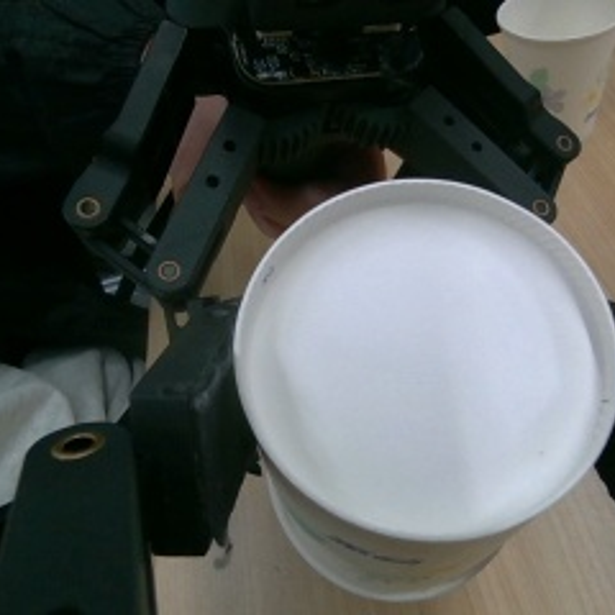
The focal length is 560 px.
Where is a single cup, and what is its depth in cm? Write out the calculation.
Pixel: (562, 44)
Edges: (498, 36), (608, 71)
Apparent span = sqrt((608 - 498)^2 + (71 - 36)^2) = 115 px
Actual span ≈ 6.7 cm
Depth = focal length * actual span / apparent span = 560 * 6.7 / 115 = 32.6 cm
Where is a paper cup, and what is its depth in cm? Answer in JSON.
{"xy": [421, 357], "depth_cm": 7.7}
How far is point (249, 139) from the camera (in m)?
0.14
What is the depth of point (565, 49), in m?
0.30
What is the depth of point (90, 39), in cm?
23.1
